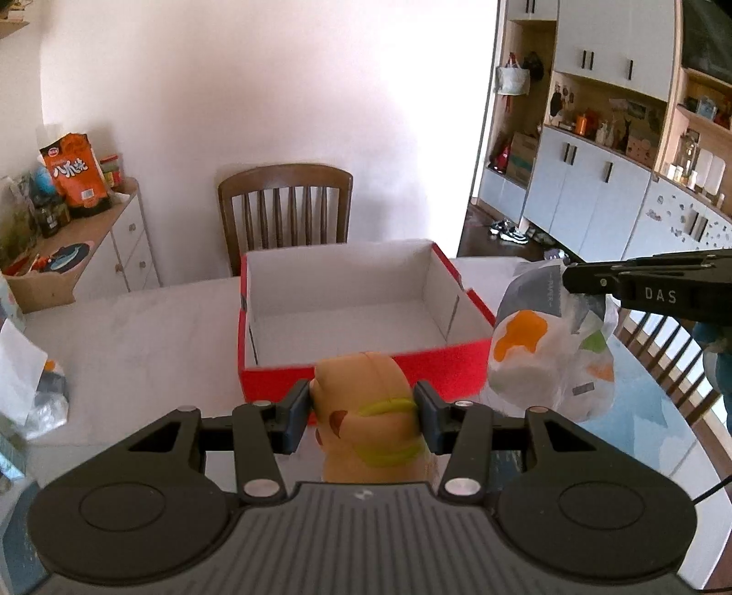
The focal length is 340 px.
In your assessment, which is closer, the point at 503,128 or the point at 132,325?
the point at 132,325

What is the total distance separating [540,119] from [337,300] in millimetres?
2654

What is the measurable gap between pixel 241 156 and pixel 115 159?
0.429 metres

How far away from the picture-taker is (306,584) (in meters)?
0.036

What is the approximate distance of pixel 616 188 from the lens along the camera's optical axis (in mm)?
1612

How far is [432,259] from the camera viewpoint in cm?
49.7

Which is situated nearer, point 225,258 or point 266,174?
point 266,174

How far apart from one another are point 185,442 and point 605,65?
8.206 feet

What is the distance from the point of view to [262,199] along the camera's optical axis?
1097 mm

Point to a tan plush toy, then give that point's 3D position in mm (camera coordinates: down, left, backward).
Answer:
(366,403), at (34, -1, -117)

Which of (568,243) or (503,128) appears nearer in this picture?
(568,243)

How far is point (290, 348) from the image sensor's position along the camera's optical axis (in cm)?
45.6

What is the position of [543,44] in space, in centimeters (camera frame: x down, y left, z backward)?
(-219.3, -151.9, -194.0)

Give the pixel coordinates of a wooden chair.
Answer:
(285, 175)

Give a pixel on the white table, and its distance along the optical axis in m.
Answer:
(137, 330), 0.451 m

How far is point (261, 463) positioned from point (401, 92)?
1.232 m

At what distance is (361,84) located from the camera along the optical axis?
965 mm

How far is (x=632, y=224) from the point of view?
156.0cm

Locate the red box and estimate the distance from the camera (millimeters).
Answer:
(450,369), 352 millimeters

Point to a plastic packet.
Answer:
(549,353)

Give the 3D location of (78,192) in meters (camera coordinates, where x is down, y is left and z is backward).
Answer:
(-0.321, 0.807, -0.681)

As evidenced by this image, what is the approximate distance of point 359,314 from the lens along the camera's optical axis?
0.521 metres
